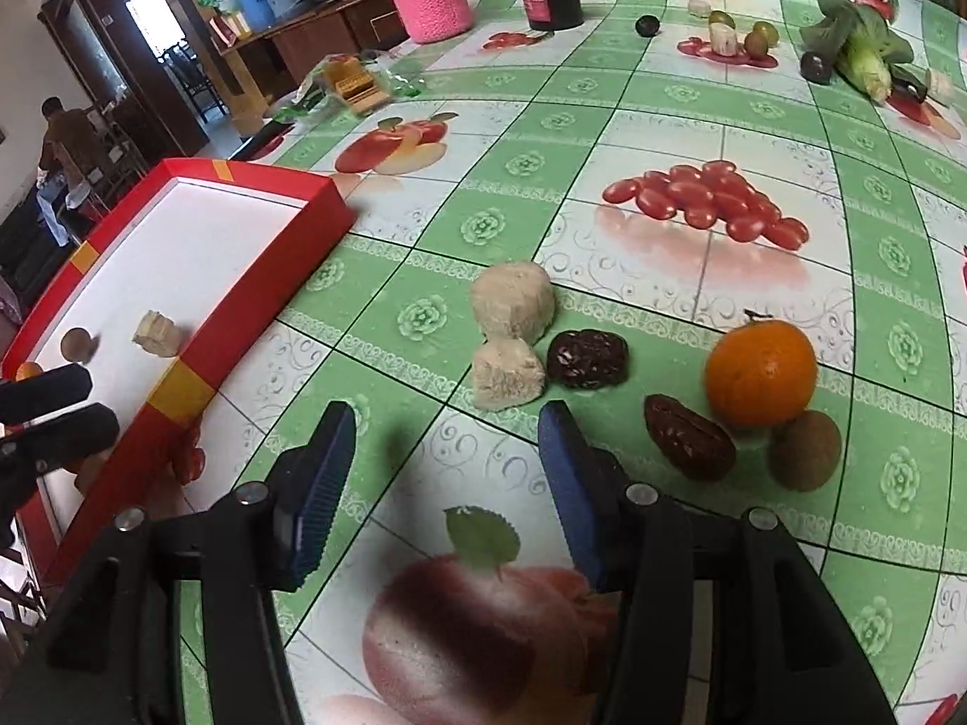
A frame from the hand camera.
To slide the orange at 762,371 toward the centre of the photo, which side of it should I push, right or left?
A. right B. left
A
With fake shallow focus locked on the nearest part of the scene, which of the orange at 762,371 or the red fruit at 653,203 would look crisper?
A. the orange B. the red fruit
A
